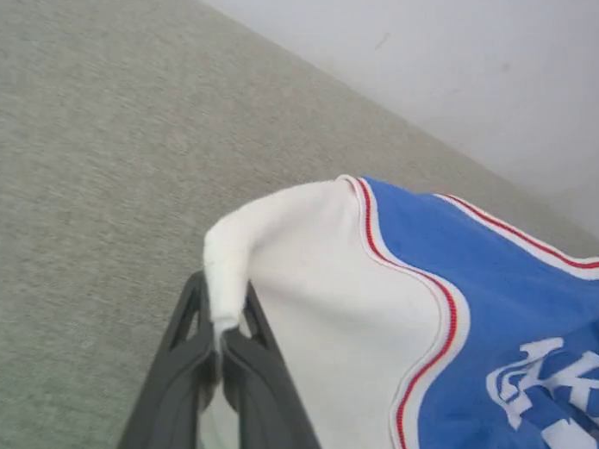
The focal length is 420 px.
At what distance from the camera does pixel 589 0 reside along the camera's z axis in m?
0.42

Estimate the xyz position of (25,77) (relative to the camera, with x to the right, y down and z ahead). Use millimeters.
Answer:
(-125, -67, 179)

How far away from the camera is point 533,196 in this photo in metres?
0.64

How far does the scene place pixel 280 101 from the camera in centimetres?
28.7

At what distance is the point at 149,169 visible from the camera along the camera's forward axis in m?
0.19

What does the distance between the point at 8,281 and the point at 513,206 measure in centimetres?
40.3

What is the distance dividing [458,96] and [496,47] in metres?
0.07

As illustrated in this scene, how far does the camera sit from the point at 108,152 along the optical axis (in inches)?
7.21

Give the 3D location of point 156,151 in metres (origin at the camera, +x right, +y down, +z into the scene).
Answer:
(-0.069, -0.035, 0.199)

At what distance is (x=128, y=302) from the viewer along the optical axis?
156 millimetres

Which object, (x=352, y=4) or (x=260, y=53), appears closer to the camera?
(x=260, y=53)

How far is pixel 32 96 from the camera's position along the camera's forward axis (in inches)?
6.92

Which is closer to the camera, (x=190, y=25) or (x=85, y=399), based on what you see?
(x=85, y=399)

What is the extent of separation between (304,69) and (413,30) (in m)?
0.17

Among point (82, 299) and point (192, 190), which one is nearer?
point (82, 299)

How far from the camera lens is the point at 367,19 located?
445 millimetres

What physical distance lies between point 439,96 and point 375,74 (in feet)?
0.26

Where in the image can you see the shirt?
(513, 302)
